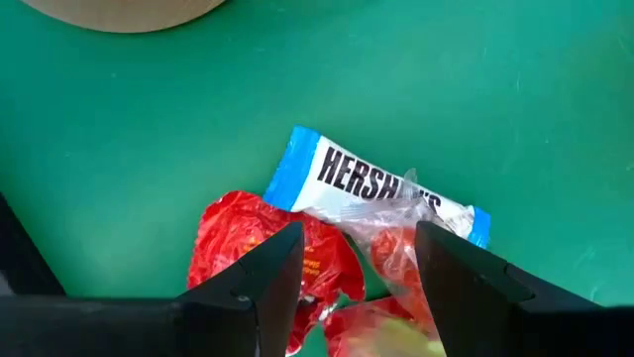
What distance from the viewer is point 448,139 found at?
0.455 feet

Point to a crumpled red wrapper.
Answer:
(250, 244)

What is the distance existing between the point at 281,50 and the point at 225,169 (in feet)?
0.18

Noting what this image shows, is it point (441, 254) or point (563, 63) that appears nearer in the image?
point (441, 254)

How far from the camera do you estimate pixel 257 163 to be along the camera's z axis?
134 millimetres

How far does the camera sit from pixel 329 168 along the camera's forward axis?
12.4cm

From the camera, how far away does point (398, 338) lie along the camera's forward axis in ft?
0.43

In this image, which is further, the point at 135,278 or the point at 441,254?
the point at 135,278

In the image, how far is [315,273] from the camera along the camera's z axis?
121mm

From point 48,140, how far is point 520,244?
0.681 feet

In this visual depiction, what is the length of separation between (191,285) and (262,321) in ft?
0.24

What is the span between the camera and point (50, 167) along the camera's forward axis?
13.2cm

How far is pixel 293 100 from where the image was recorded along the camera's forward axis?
0.441 ft

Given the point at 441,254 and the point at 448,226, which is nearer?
the point at 441,254

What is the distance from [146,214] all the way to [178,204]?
14 millimetres

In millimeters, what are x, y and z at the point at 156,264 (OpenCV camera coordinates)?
(-69, 35, 134)

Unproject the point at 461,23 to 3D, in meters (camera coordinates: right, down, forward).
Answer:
(0.061, -0.069, 0.138)

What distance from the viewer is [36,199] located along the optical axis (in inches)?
5.16
